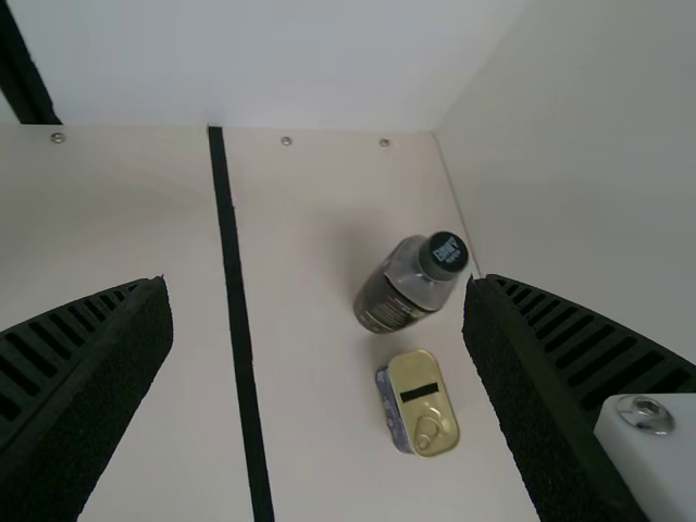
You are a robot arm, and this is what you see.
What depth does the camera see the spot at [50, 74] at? 41.5 centimeters.
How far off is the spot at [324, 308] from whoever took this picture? 48.1 centimeters.
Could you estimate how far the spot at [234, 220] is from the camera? 49.0 centimeters.
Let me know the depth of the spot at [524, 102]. 47.6 centimeters.
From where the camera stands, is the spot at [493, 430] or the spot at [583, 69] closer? The spot at [583, 69].
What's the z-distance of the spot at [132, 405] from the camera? 9.3 centimeters.
